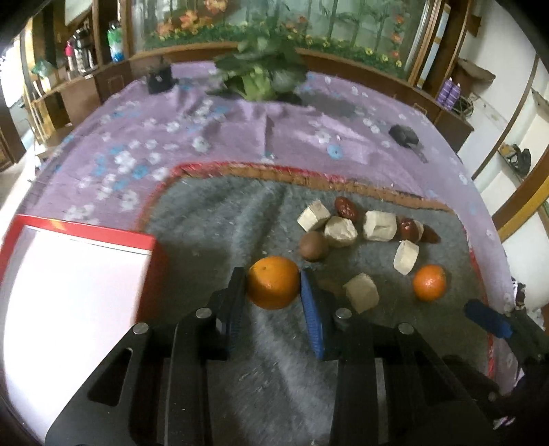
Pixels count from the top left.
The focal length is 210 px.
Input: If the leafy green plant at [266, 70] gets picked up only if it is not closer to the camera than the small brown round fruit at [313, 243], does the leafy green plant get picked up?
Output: Yes
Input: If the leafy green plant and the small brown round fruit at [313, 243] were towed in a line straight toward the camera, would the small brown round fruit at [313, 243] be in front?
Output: Yes
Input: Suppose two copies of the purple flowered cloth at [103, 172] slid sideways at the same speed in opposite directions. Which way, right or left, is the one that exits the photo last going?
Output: Right
